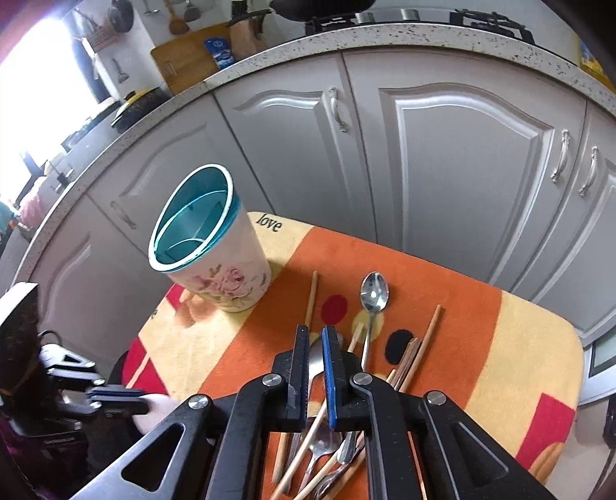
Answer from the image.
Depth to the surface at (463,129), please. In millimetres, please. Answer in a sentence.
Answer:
The distance between the camera and the surface at (463,129) comes out to 293 millimeters.
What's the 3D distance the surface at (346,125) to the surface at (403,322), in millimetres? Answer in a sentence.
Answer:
The real-world distance between the surface at (346,125) and the surface at (403,322) is approximately 428 millimeters.
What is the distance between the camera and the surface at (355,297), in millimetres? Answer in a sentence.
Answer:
The range from the camera to the surface at (355,297) is 256 millimeters.
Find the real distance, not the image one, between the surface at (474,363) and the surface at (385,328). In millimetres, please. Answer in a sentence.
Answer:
As the crow flies, the surface at (474,363) to the surface at (385,328) is 101 millimeters.
